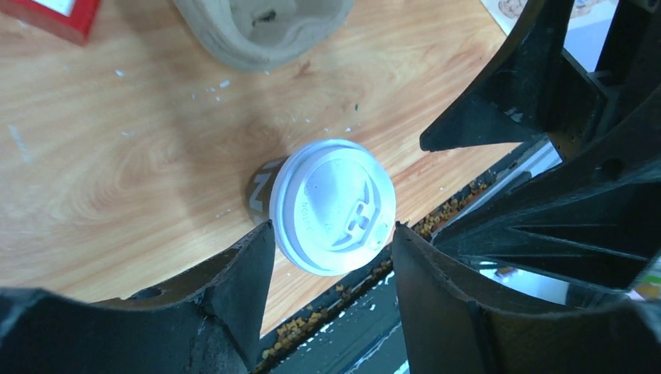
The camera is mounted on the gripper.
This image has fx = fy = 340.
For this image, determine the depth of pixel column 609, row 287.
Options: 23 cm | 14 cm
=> 14 cm
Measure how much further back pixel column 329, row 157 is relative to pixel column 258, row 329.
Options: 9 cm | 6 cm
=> 9 cm
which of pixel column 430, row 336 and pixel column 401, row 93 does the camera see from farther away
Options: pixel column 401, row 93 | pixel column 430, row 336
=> pixel column 401, row 93
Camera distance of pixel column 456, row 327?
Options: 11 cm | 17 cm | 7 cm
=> 7 cm
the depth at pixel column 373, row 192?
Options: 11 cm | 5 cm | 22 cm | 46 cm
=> 22 cm
